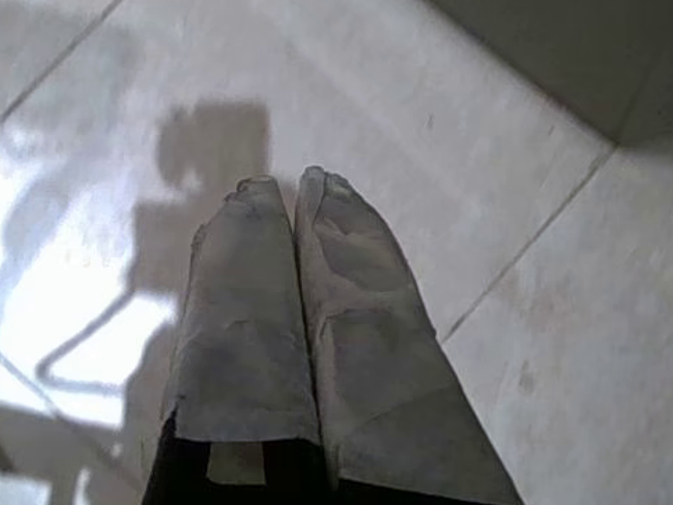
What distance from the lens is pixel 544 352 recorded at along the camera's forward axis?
672 millimetres

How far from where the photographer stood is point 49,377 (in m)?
0.60

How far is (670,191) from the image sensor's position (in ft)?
2.27

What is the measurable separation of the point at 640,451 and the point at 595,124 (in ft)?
0.78

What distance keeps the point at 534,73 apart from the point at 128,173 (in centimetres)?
28.9

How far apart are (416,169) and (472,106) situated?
61 mm

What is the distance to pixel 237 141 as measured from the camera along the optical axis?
2.072 feet

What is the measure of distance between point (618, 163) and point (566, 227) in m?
0.06

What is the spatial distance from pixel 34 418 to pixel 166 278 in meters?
0.13

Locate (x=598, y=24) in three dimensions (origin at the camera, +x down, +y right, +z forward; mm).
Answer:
(-133, 150, 545)

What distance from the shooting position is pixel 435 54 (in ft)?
2.17

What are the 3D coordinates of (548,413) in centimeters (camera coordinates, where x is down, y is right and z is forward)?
(11.4, 14.9, 67.2)

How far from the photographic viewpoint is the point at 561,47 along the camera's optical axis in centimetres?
59.3

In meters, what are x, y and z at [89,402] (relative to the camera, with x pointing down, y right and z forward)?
(0.103, -0.170, 0.608)

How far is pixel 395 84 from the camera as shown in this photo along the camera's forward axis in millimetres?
655

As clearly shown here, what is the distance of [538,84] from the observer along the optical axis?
0.66 metres

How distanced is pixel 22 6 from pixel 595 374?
0.48m

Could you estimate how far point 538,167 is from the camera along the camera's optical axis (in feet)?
2.21
